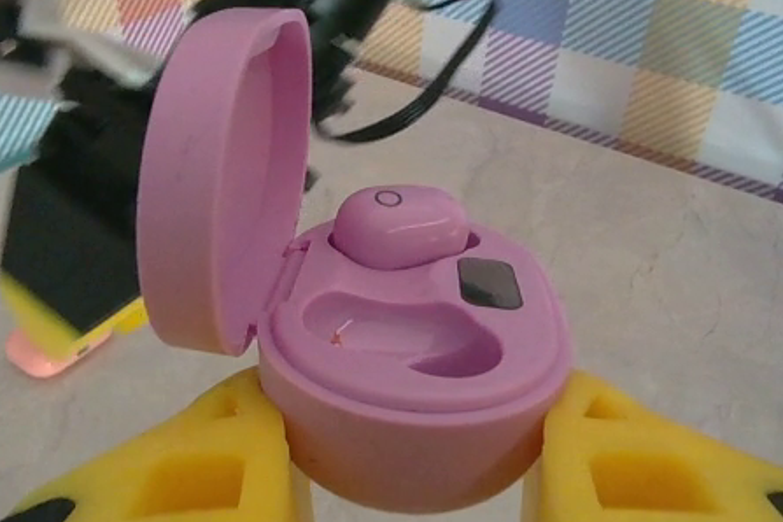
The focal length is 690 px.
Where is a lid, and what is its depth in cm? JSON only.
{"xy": [253, 177], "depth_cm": 10.3}
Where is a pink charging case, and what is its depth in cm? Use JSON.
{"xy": [412, 330], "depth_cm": 8.9}
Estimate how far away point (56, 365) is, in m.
0.42
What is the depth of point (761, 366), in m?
0.48
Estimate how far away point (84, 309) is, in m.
0.22
